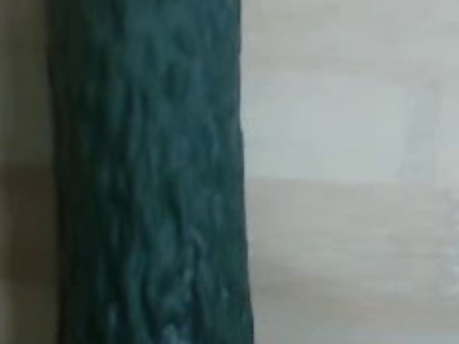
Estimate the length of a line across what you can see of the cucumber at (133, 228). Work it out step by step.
Physical size ≈ 2.8 cm
Endpoints: (58, 228), (244, 228)
Apparent size = 244 - 58 = 186 px
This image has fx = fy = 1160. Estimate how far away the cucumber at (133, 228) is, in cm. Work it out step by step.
Distance from the camera = focal length * physical size / apparent size = 1160 * 2.8 / 186 = 17.5 cm
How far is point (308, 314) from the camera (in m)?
0.229
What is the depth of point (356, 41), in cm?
24.3
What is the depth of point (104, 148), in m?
0.174
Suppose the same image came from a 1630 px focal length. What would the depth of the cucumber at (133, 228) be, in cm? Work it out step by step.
Distance from the camera = focal length * physical size / apparent size = 1630 * 2.8 / 186 = 24.5 cm
